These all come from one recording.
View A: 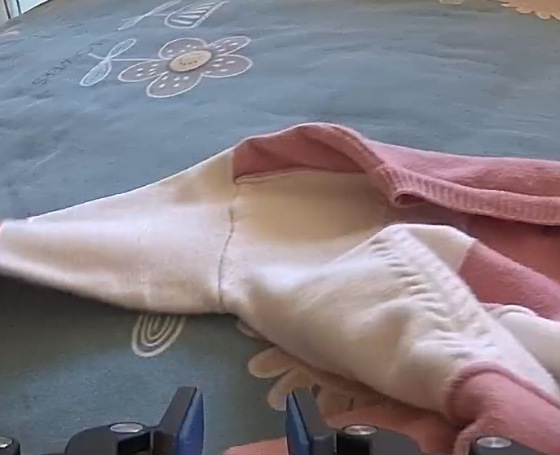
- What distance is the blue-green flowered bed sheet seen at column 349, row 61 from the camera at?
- about 64.0 cm
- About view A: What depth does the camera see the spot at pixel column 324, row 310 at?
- about 30.2 cm
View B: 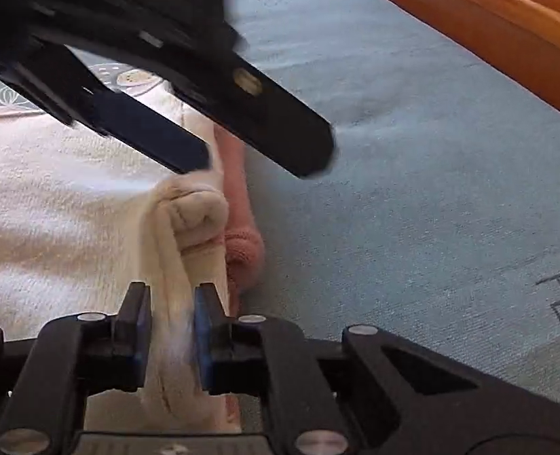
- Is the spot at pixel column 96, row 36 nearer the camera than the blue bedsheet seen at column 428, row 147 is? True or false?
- true
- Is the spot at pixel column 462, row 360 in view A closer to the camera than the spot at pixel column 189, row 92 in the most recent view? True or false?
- false
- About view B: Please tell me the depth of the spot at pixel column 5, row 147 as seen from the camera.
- about 25.5 cm
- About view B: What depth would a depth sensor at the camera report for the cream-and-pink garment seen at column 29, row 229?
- about 20.2 cm
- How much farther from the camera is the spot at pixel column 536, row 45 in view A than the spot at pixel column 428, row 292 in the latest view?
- 39.5 cm
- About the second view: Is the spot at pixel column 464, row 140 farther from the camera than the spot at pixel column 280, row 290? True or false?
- true
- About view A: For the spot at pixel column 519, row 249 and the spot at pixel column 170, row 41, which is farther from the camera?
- the spot at pixel column 170, row 41
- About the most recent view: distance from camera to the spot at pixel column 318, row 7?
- about 54.5 cm
